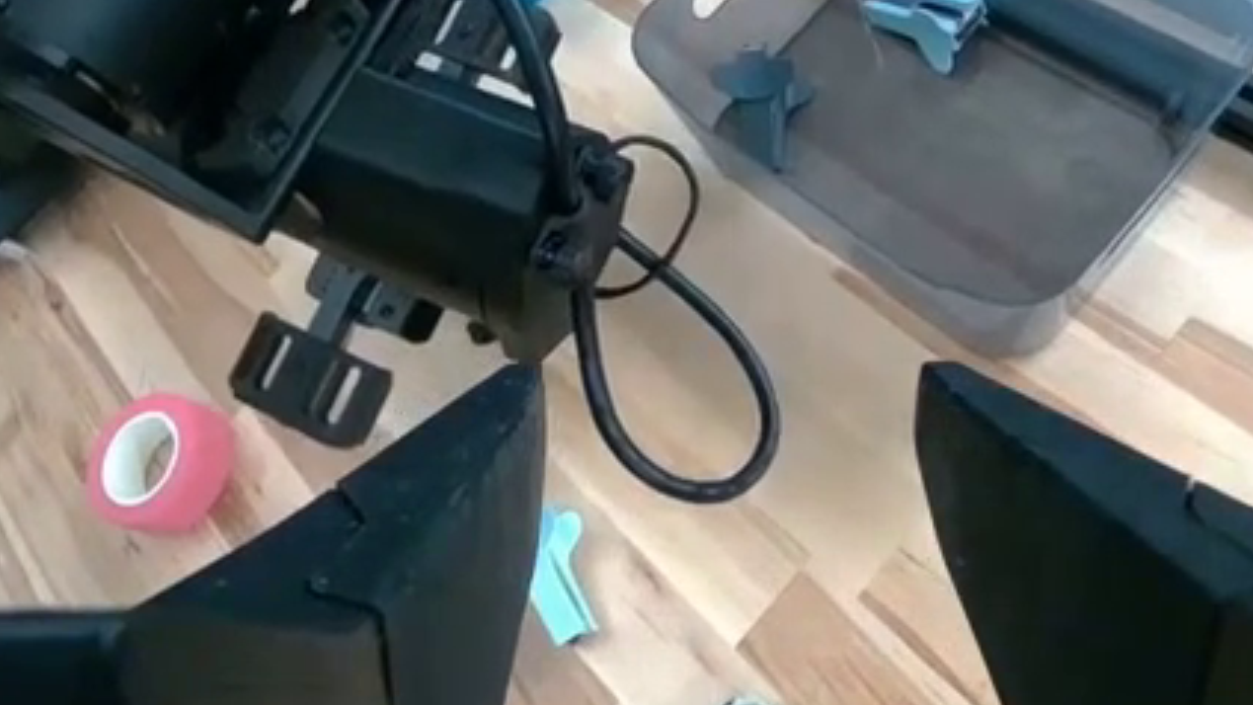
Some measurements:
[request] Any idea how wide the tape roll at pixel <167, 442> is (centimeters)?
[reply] 6.2 cm
